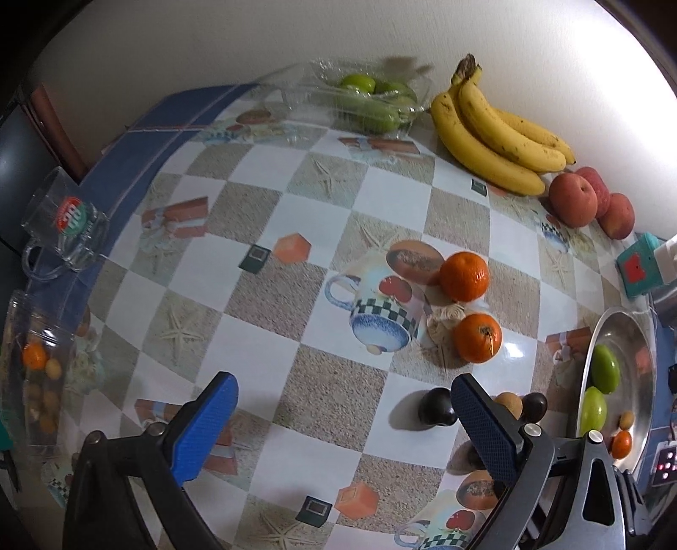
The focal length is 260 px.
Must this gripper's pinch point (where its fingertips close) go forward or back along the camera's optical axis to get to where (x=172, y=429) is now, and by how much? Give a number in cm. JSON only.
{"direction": "back", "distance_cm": 6.7}

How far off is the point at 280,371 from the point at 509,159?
1.055ft

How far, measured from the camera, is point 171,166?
241 mm

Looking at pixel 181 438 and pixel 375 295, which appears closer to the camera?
pixel 181 438

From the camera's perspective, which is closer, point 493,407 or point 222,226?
point 493,407

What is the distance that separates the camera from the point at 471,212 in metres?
0.230

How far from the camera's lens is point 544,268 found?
0.213 meters

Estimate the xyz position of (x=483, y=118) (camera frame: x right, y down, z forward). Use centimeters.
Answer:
(15.5, -19.8, 20.4)

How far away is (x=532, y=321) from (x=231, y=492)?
0.292 meters

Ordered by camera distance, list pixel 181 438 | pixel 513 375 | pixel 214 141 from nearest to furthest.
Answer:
pixel 181 438 < pixel 513 375 < pixel 214 141

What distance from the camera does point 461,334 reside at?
6.68 inches

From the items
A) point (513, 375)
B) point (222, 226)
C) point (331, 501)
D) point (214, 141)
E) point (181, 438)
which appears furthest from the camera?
point (214, 141)

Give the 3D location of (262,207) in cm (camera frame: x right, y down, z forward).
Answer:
(-7.4, -8.3, 22.3)

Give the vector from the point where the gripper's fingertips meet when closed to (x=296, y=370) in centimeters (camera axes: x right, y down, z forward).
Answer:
(-3.3, 1.7, 4.8)

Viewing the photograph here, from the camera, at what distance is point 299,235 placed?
8.46 inches

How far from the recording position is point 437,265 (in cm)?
21.0

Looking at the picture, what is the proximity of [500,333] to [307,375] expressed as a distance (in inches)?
5.61

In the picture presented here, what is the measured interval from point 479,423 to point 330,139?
299 millimetres

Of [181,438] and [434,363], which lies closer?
[181,438]

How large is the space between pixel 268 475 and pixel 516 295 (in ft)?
0.841

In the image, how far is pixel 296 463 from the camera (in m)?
0.154

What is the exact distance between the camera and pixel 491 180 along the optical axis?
0.245 meters

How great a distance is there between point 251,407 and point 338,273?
12.2cm

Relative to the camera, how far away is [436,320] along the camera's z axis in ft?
0.637

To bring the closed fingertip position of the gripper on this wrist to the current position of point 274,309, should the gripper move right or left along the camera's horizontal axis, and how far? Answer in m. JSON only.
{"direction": "left", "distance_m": 0.051}

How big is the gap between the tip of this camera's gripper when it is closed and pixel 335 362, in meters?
0.052

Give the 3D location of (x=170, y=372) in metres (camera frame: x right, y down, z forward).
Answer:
(-0.139, 0.061, 0.170)
